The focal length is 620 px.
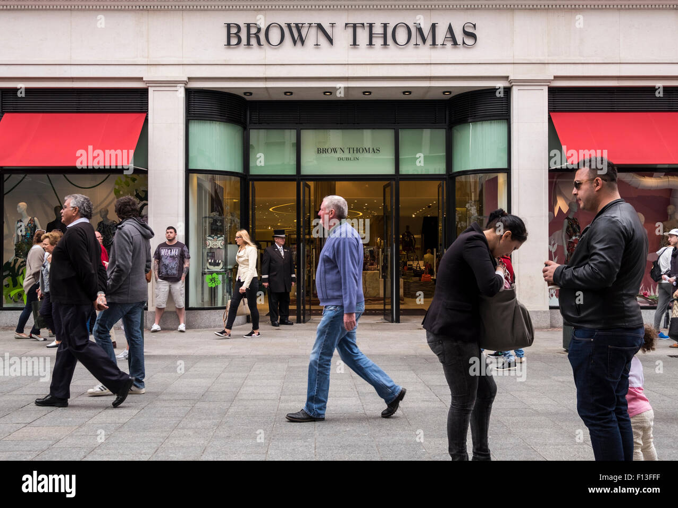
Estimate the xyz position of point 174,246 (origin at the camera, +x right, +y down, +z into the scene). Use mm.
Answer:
(-3239, -152, 12236)

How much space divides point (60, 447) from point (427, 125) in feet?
35.9

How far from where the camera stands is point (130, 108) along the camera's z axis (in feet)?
42.5

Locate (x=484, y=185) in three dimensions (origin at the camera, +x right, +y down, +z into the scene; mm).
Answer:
(3099, -1470, 13233)

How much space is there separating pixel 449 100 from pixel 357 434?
1029 centimetres

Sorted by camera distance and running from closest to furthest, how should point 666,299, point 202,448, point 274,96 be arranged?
point 202,448
point 666,299
point 274,96

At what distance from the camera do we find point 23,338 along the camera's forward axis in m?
11.3

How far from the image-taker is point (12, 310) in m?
13.0

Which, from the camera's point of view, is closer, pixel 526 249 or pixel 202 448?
pixel 202 448

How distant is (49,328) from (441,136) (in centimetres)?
883

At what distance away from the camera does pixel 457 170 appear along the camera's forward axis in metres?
13.5

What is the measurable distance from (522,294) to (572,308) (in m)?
9.65

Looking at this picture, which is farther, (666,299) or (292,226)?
(292,226)

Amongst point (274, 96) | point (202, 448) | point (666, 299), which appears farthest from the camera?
point (274, 96)

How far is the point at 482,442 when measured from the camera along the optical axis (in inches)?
156

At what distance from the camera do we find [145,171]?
13.0m

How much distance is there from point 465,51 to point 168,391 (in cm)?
944

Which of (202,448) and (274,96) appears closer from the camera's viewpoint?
(202,448)

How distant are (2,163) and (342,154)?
6818 millimetres

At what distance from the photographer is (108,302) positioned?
643 cm

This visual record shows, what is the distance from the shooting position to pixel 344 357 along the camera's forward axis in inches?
219

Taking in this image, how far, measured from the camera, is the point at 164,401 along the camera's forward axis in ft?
20.5

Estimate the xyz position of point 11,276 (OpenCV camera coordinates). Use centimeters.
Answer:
(-692, 47, 1314)
